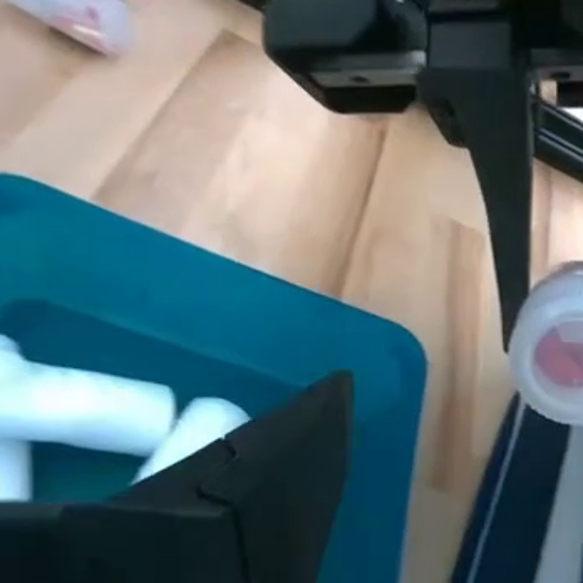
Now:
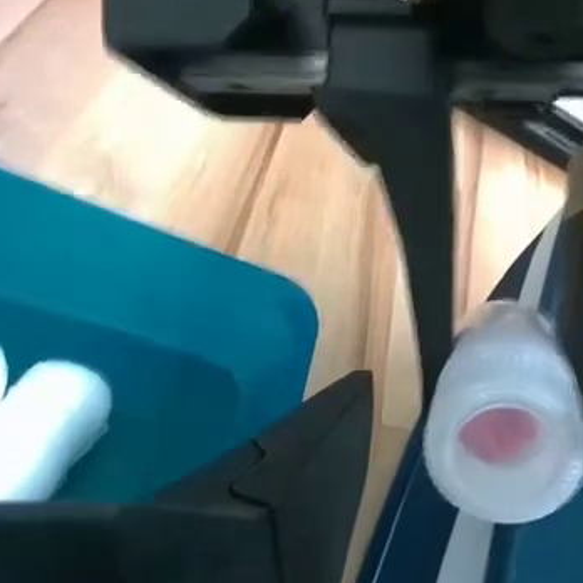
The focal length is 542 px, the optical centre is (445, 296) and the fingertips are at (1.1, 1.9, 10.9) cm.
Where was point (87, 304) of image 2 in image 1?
[229, 347]
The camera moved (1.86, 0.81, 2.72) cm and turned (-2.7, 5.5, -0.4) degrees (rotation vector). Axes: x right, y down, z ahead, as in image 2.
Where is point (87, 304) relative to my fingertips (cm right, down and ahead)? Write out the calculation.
In image 1: (229, 347)
Lens distortion: small
Without the rotation = (229, 347) rotated by (2.7, -5.5, 0.4) degrees = (167, 321)
Shift in x = 167 − 87 = 80 px
Pixels from centre = 167 − 445 = -278 px
Depth = (focal length × move right − pixels from centre × move ahead) ÷ shift = (542 × 1.86 − (-278) × 2.72) ÷ 80 = (1008.12 − (-756.16)) ÷ 80 = 1764.28 ÷ 80 = 22.1 cm
Right of the camera = (x − centre x) × depth ÷ focal length = (87 − 445) × 22.1 ÷ 542 = -14.6 cm
Down from the camera = (y − centre y) × depth ÷ focal length = (304 − 296) × 22.1 ÷ 542 = 0.3 cm
From the fingertips = (right, down, depth) − fingertips = (-14.6, 0.3, 22.1) − (1.1, 1.9, 10.9) = (-15.7, -1.6, 11.2) cm
Would the fingertips close on that exact spot? no
